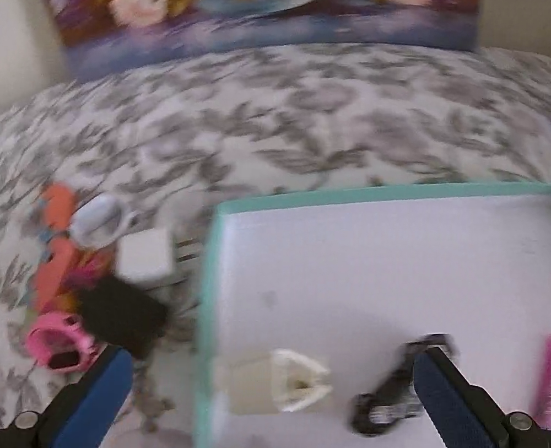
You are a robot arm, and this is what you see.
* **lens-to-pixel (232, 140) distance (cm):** 31.0
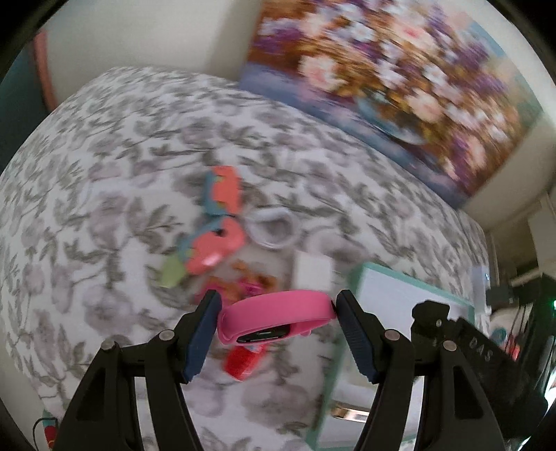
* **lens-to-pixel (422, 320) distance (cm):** 14.6
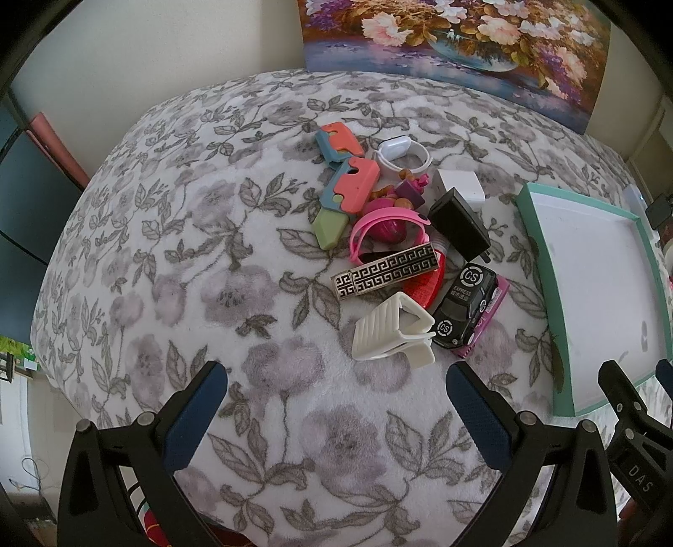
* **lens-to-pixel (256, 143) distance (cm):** 29.1
